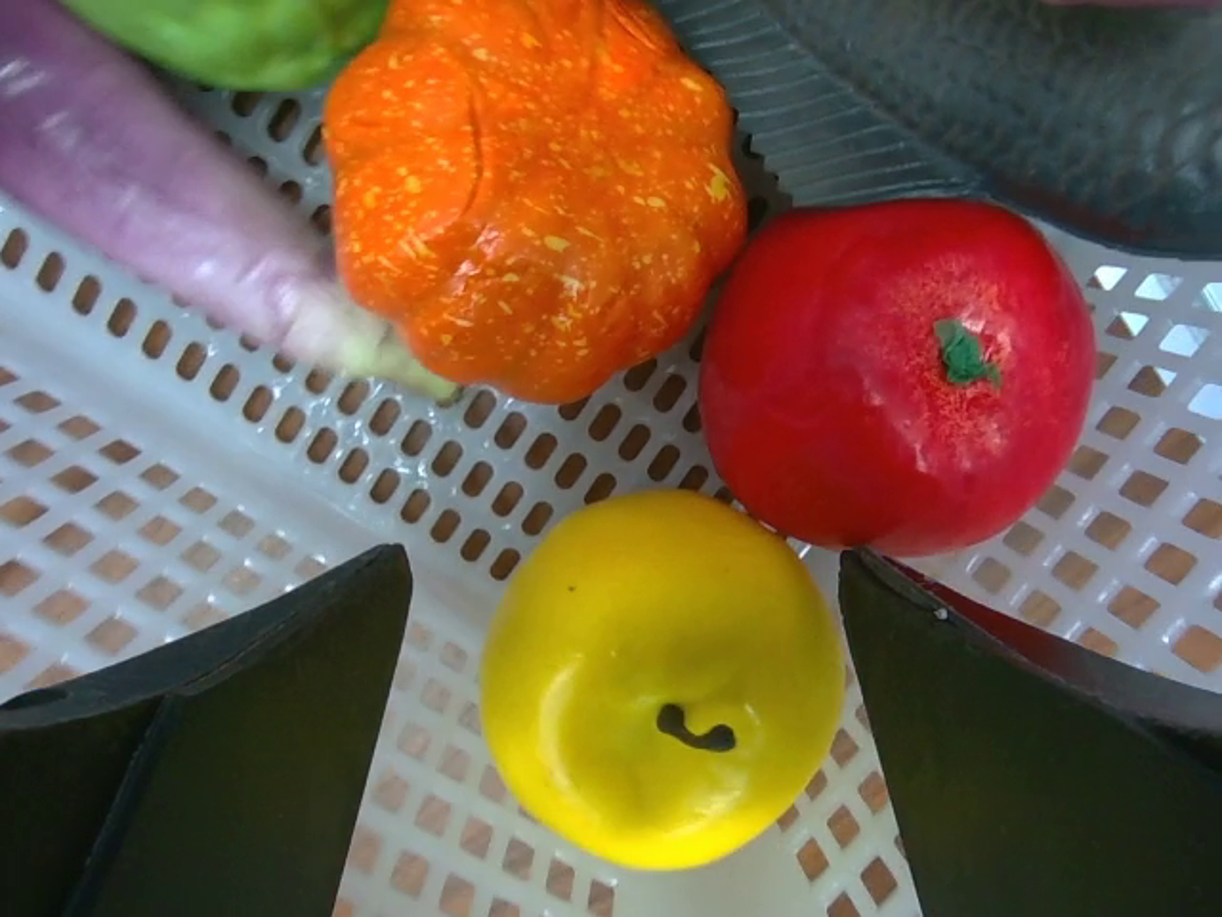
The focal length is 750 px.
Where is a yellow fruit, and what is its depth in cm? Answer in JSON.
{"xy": [659, 679], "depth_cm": 13.0}
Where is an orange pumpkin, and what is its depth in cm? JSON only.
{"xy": [531, 182], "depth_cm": 12.0}
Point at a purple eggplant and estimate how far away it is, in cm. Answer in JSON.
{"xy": [144, 182], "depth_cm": 15.2}
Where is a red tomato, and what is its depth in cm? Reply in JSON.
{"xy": [894, 373], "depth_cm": 12.8}
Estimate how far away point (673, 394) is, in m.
0.194
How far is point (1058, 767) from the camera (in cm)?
7.3
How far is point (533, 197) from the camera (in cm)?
12.0
